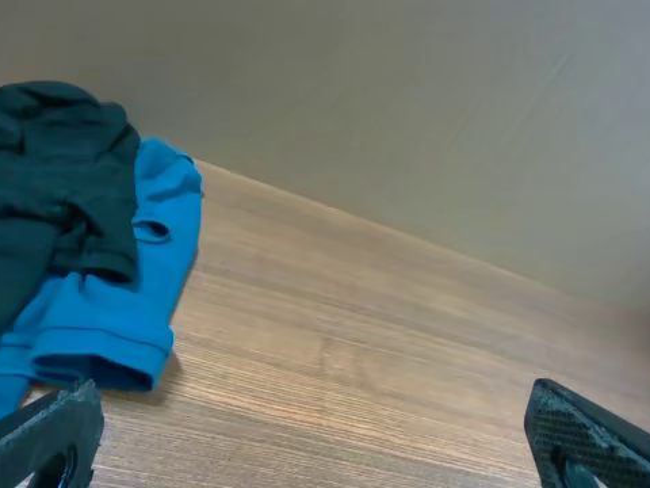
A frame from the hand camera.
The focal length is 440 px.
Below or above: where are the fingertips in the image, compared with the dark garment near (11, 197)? Below
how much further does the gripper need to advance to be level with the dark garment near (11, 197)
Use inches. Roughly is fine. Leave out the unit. 9
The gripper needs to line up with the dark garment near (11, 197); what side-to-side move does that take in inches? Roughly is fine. left: 9
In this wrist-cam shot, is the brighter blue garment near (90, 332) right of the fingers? No
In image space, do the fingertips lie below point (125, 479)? No
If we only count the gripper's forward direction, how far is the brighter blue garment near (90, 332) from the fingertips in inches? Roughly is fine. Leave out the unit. 6
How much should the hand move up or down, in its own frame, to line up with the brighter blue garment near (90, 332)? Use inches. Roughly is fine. down: 4
